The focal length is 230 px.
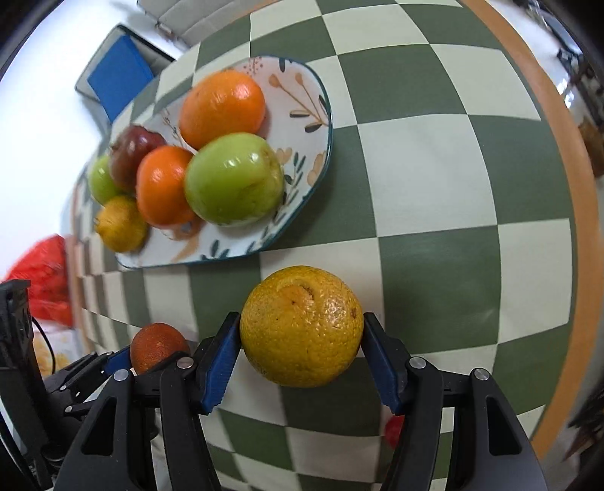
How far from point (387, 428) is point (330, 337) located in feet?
0.347

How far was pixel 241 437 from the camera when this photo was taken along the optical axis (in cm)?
18.6

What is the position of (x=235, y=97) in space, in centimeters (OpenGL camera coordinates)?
(-3.8, 9.3, -10.9)

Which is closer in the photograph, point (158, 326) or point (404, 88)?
point (404, 88)

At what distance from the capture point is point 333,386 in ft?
0.480

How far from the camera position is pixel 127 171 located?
0.148 metres

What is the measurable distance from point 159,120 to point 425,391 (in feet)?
0.937

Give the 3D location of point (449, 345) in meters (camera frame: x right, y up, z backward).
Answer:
(0.094, -0.056, -0.116)

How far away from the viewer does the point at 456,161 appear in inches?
4.33

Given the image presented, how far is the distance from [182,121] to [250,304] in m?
0.127

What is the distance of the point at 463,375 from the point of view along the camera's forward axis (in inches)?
2.47

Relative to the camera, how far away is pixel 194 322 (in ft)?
0.635

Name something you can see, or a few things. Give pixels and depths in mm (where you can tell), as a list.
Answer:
- red bag (44, 279)
- dark orange (158, 346): 138 mm
- blue-seated chair (117, 75)
- plate (325, 151): 115 mm
- big yellow orange (302, 326): 85 mm

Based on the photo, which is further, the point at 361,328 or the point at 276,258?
the point at 276,258

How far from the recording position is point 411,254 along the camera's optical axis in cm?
12.5

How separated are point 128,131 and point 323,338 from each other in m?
0.224

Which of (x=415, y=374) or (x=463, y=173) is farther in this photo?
(x=463, y=173)

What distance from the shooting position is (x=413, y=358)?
7.1 cm
